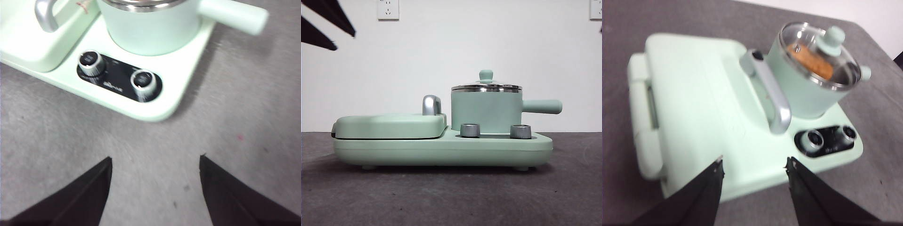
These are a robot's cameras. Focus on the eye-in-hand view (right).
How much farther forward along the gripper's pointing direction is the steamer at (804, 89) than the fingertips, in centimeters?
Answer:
Approx. 21.3 cm.
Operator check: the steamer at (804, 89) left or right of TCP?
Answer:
Right.
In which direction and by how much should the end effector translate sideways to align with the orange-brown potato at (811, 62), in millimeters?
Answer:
Right by 90 mm.
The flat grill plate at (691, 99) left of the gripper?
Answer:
Yep.
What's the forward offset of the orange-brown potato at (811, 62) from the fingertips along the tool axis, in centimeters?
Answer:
Approx. 25.2 cm.
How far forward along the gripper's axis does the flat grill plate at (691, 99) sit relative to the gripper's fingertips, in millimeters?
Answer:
Approx. 156 mm.
